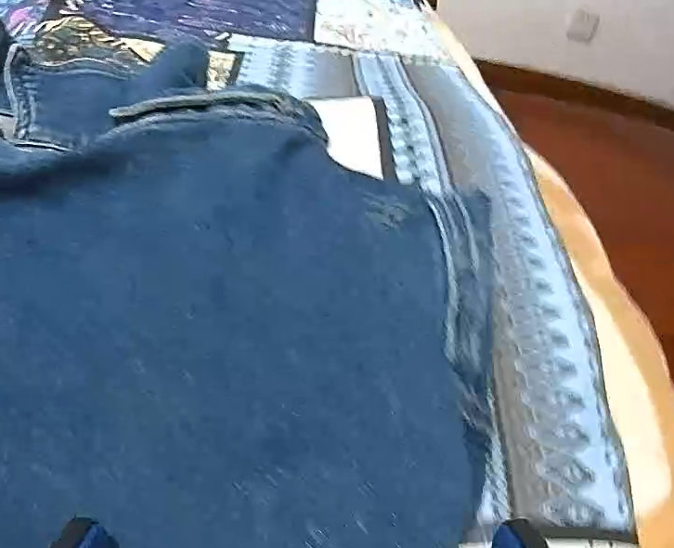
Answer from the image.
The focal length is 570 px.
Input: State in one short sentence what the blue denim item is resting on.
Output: The blue denim item is resting on a patterned cover.
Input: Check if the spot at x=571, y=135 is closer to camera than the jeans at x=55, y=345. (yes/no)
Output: No.
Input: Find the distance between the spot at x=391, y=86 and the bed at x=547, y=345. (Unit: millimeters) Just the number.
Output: 243
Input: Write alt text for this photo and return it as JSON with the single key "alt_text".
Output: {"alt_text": "A blue denim garment laid out on a colourful patterned cover, with a reddish-brown floor and pale wall at the right."}
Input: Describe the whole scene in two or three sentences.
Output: A blue denim garment is spread out over a surface covered with a patterned, patchwork-like cloth in blue, grey, purple and other colours. To the right, a reddish-brown floor meets a pale wall with a dark brown baseboard and a small white wall plate. Dark gripper tips are just visible at the bottom edge.
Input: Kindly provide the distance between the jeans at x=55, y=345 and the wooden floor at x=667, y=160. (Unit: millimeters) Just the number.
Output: 1698
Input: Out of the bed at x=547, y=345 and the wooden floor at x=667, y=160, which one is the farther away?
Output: wooden floor
